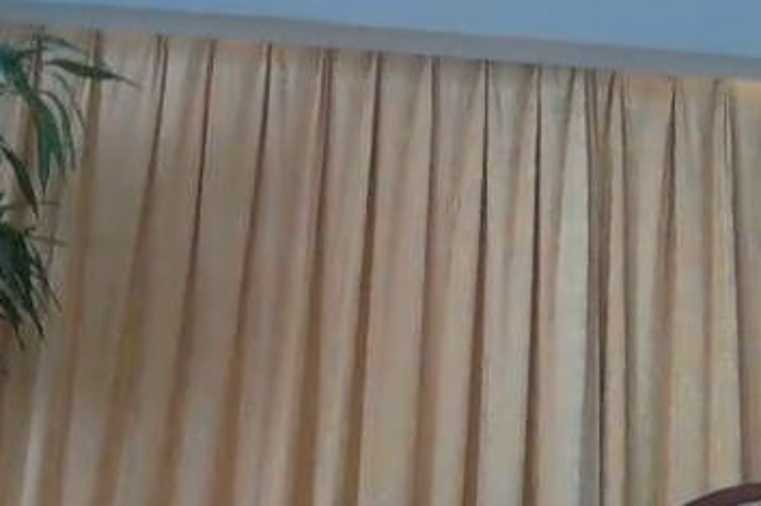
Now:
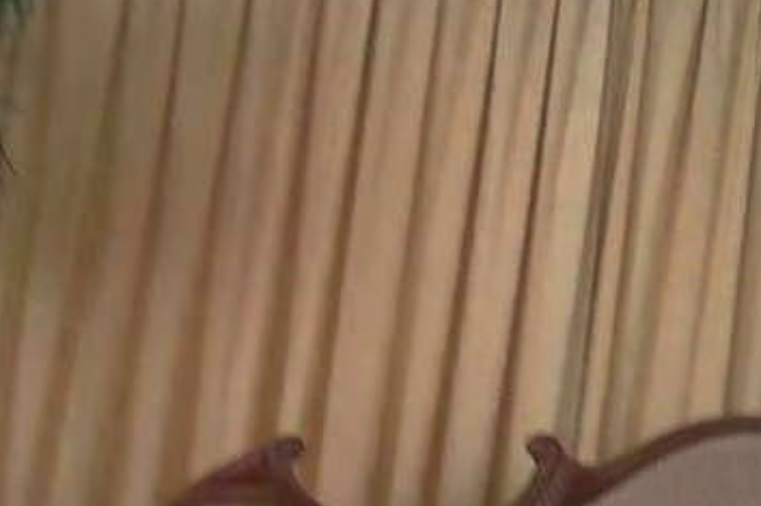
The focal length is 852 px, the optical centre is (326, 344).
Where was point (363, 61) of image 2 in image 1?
[367, 190]
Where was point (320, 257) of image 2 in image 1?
[340, 369]
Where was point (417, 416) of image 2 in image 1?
out of view
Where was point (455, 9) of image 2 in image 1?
[447, 140]
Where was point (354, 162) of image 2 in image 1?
[366, 280]
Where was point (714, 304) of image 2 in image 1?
[719, 389]
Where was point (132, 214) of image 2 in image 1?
[164, 340]
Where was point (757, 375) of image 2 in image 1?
out of view
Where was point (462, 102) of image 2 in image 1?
[461, 220]
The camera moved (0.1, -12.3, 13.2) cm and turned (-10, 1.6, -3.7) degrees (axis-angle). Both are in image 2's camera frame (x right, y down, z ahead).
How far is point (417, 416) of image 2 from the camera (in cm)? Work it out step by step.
In image 1: out of view, so can't triangulate
Estimated depth ≈ 236.4 cm
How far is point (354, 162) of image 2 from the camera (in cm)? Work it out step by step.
In image 1: (366, 280)
Lens distortion: small
With the camera's turn undone = (366, 280) rotated by (10, -1.6, 3.7) degrees = (352, 129)
Disparity in y = 129 − 162 = -33 px
Pixels from centre = 129 − 344 = -215 px
Depth = (focal length × move down − pixels from centre × move ahead) / disparity = (852 × (-12.3) − (-215) × 13.2) / (-33) = (-10479.6 − (-2838)) / (-33) = -7641.6 / (-33) = 231.6 cm
